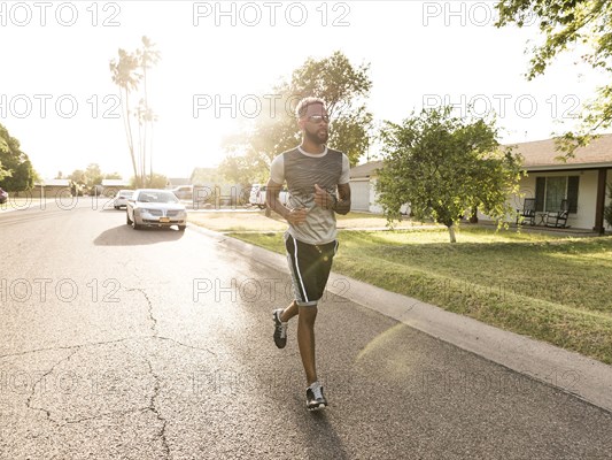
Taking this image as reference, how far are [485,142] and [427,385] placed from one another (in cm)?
940

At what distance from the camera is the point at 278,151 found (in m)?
36.3

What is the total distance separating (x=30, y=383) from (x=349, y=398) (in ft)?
8.21

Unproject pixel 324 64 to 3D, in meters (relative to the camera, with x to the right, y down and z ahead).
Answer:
(1.51, -13.47, 34.50)

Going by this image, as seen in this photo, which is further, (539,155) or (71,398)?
(539,155)

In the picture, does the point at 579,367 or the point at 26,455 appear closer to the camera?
the point at 26,455

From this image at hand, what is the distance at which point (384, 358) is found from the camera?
392 cm

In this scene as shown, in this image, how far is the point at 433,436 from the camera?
2644 mm

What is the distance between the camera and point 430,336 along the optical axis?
4.59 m

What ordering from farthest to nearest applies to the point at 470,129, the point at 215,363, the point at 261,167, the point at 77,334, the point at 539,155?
the point at 261,167 → the point at 539,155 → the point at 470,129 → the point at 77,334 → the point at 215,363

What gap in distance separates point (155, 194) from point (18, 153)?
54944mm

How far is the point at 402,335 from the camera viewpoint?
181 inches

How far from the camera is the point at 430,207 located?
38.1 feet

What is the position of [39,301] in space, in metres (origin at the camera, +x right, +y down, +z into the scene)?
(-3.66, 0.99, 5.80)

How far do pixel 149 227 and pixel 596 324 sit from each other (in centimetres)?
1685

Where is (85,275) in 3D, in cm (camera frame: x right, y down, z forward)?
(-401, 82, 769)

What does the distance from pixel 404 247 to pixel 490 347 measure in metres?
6.61

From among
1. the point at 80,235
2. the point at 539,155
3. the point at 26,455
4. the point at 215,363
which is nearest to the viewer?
the point at 26,455

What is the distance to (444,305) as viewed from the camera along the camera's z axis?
5405mm

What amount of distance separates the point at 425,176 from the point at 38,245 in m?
10.8

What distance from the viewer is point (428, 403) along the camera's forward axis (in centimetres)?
308

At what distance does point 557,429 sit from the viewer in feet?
8.98

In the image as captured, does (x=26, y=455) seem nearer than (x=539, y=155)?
Yes
